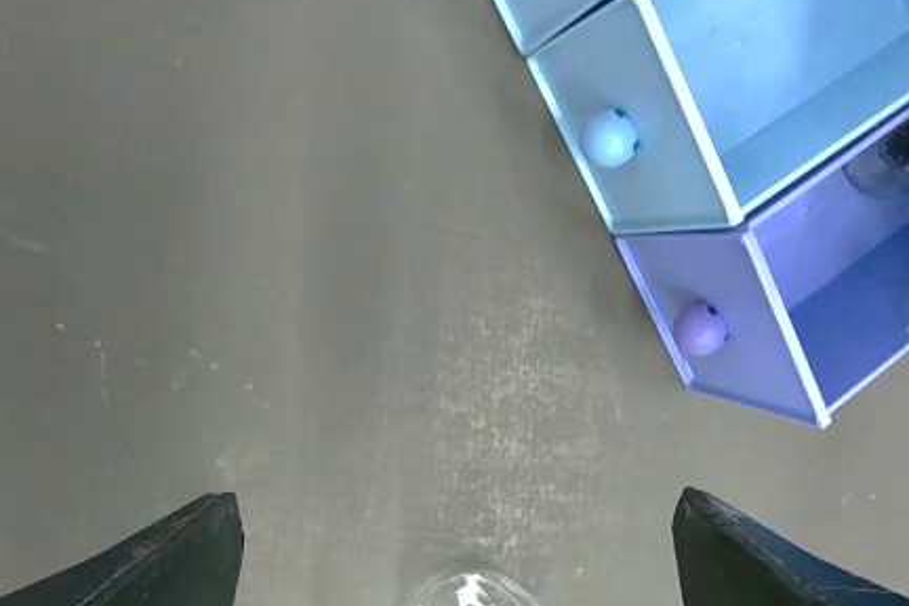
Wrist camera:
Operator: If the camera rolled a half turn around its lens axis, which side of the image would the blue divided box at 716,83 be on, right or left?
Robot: left
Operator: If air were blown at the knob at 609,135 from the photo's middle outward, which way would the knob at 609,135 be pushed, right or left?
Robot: right
